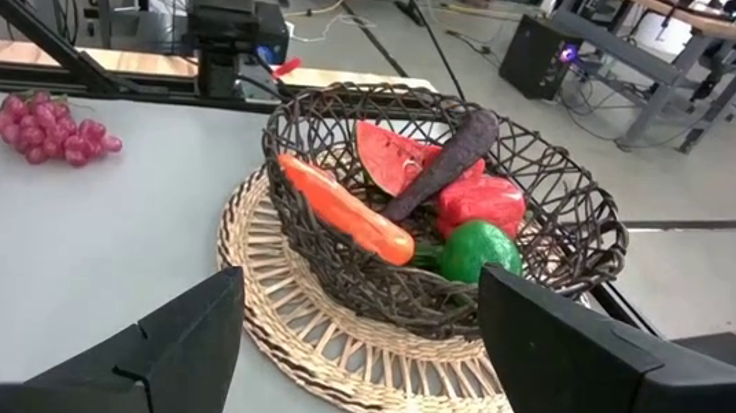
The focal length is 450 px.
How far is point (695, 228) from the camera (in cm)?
227.8
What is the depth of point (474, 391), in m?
0.341
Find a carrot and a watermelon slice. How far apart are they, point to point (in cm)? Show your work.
Carrot: pixel (338, 207), depth ~ 34.3 cm
Watermelon slice: pixel (396, 157), depth ~ 46.8 cm
Offset across the image ~ 8.3 cm
Depth offset = 46.8 - 34.3 = 12.5 cm
Straight-line distance = sqrt(offset across the image**2 + depth offset**2) = sqrt(8.3**2 + 12.5**2) = 15.0 cm
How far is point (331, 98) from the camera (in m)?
0.466
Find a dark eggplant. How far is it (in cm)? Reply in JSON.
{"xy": [470, 143], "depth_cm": 43.7}
